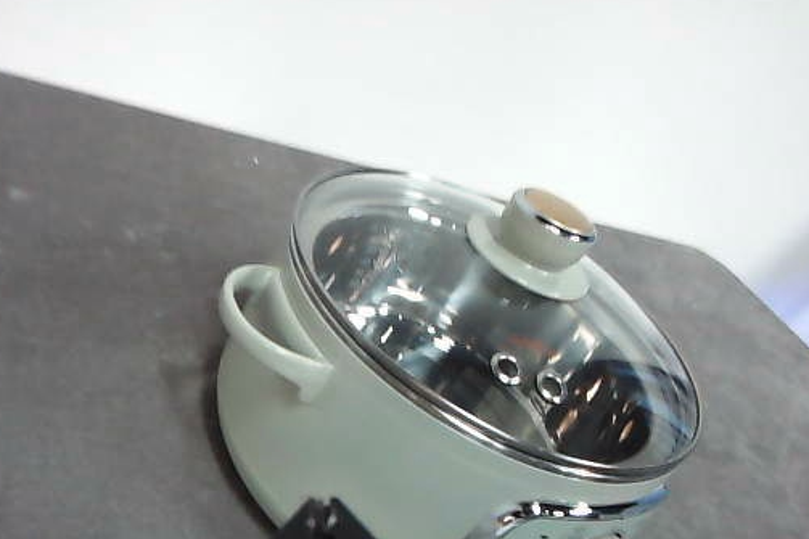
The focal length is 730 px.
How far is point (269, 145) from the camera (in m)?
0.761
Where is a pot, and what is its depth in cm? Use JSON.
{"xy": [505, 475], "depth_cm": 30.3}
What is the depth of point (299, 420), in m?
0.337
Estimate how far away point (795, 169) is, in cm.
102.5
